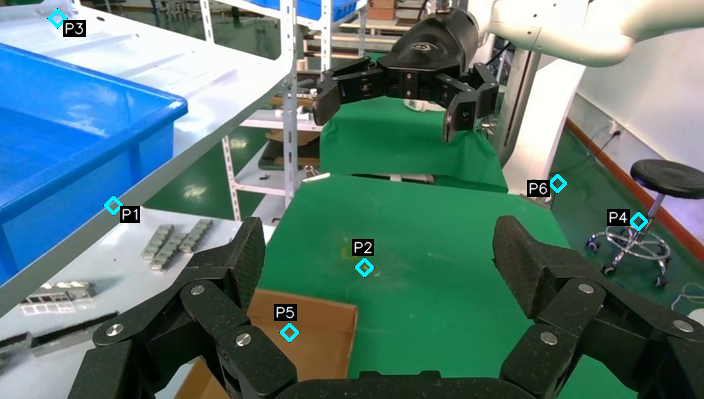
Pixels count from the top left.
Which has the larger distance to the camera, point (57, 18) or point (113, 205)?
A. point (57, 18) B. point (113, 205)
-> A
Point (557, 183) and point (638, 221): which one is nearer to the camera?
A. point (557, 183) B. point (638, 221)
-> B
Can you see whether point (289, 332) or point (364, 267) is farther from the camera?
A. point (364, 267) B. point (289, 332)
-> A
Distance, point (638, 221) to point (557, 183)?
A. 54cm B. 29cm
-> A
